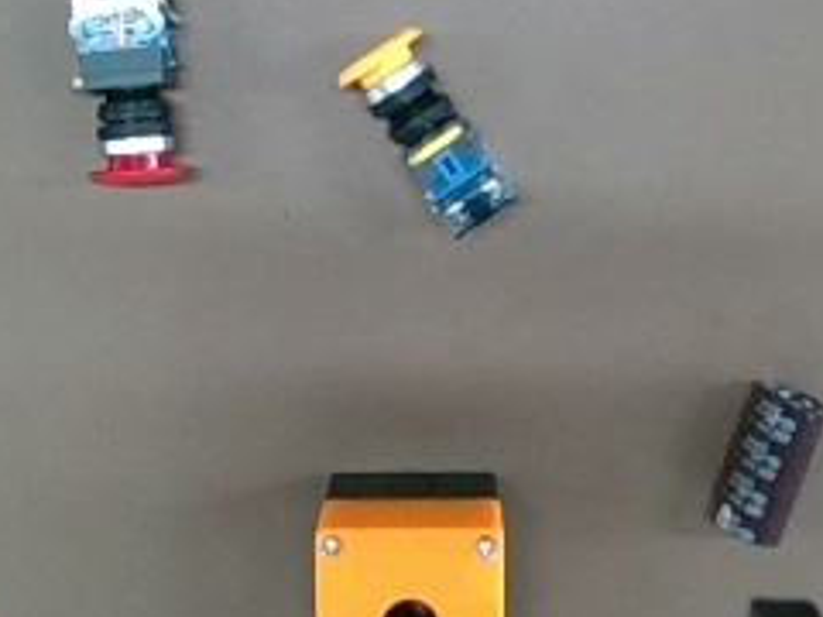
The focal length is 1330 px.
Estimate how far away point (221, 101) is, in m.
0.545
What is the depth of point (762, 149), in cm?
55.0
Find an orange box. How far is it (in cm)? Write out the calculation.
Location: (406, 546)
Edge pixels: (317, 598), (502, 598)
Apparent size = 502 - 317 = 185 px
True size ≈ 7.1 cm
Distance from the camera = focal length · true size / apparent size = 1330 · 7.1 / 185 = 51.0 cm
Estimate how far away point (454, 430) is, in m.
0.563
